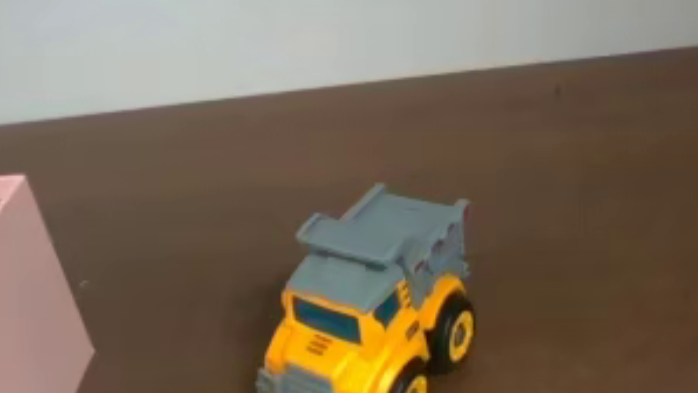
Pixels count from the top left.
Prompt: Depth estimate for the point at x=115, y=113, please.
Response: The point at x=115, y=113 sits about 631 mm away.

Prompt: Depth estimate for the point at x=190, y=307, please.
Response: The point at x=190, y=307 sits about 397 mm away.

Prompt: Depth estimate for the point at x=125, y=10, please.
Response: The point at x=125, y=10 sits about 593 mm away.

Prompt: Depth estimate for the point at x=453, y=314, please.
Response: The point at x=453, y=314 sits about 329 mm away.

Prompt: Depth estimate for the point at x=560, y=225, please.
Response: The point at x=560, y=225 sits about 422 mm away.

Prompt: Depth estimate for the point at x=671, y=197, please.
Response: The point at x=671, y=197 sits about 433 mm away.

